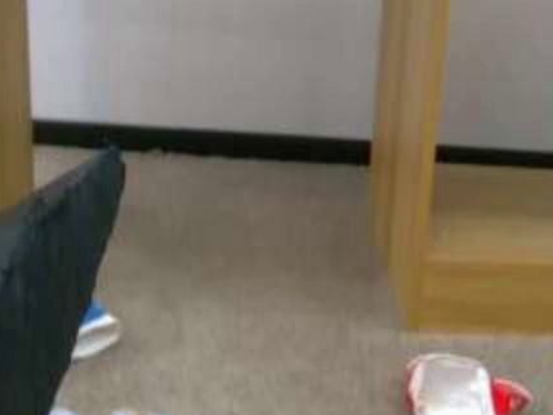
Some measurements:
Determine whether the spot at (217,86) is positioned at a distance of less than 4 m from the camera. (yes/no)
Yes
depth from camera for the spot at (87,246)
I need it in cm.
The camera is 10.8 cm from the spot at (87,246).
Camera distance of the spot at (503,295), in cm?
87.6 cm.
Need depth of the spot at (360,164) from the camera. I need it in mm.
Roughly 1475 mm.
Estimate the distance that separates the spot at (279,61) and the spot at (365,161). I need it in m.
Best guess: 0.272 m.
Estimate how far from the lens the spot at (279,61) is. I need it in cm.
It's 143.5 cm away.
